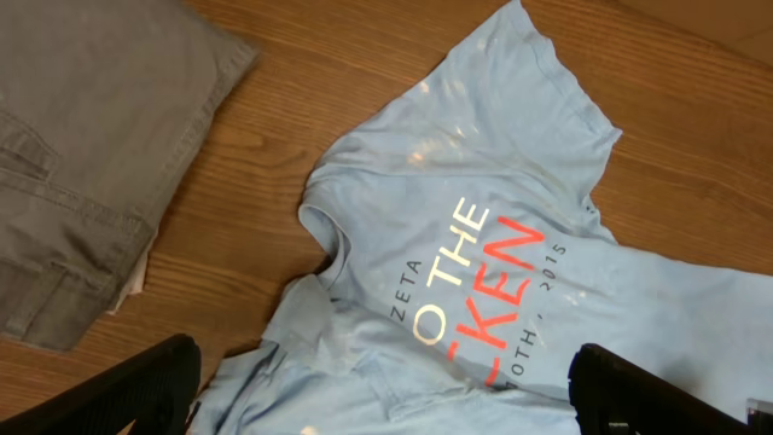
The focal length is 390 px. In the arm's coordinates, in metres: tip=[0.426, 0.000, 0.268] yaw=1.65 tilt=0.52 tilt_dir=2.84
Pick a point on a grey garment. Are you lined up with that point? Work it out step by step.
Grey garment: pixel (122, 70)
Where the gripper would land: (326, 262)
Error right in the picture ~ -0.144 m
Error up in the picture ~ 0.137 m
Picture right, in the arm's axes = (cos(yaw), sin(yaw)) = (cos(1.65), sin(1.65)) = (-0.079, 0.997)
Picture up, in the arm's axes = (-sin(yaw), cos(yaw)) = (-0.997, -0.079)
Move = error right * picture right + error up * picture up = -0.144 * (-0.079, 0.997) + 0.137 * (-0.997, -0.079) = (-0.125, -0.154) m
Goal = tip + move = (0.426, 0.000) + (-0.125, -0.154) = (0.301, -0.154) m
Length of the move = sqrt((-0.125)**2 + (-0.154)**2) = 0.198 m
Lined up (within 0.02 m)? 0.198 >= 0.02, so no
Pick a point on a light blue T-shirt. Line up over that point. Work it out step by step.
Light blue T-shirt: pixel (449, 213)
Where the gripper would land: (326, 262)
Error right in the picture ~ 0.118 m
Error up in the picture ~ 0.047 m
Picture right, in the arm's axes = (cos(yaw), sin(yaw)) = (cos(1.65), sin(1.65)) = (-0.079, 0.997)
Picture up, in the arm's axes = (-sin(yaw), cos(yaw)) = (-0.997, -0.079)
Move = error right * picture right + error up * picture up = 0.118 * (-0.079, 0.997) + 0.047 * (-0.997, -0.079) = (-0.056, 0.114) m
Goal = tip + move = (0.426, 0.000) + (-0.056, 0.114) = (0.370, 0.114) m
Length of the move = sqrt((-0.056)**2 + 0.114**2) = 0.127 m
Lined up already (within 0.02 m)? 0.127 >= 0.02, so no
